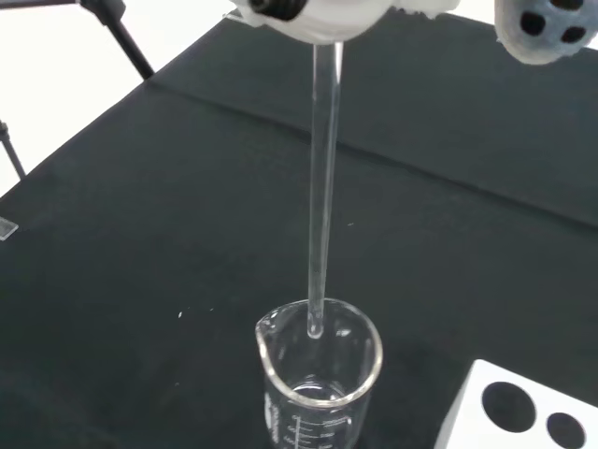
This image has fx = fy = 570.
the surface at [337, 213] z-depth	531mm
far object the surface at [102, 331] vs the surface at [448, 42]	the surface at [448, 42]
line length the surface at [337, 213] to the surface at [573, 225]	215mm
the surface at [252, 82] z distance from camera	676mm
